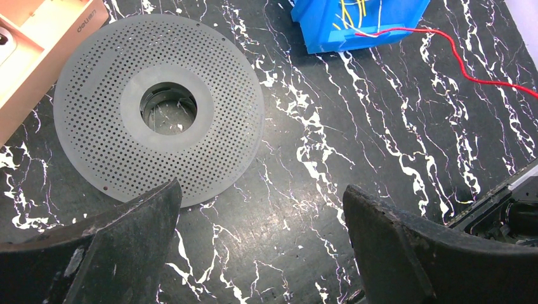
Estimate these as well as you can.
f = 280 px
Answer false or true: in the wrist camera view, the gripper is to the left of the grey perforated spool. false
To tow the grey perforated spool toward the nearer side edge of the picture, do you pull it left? yes
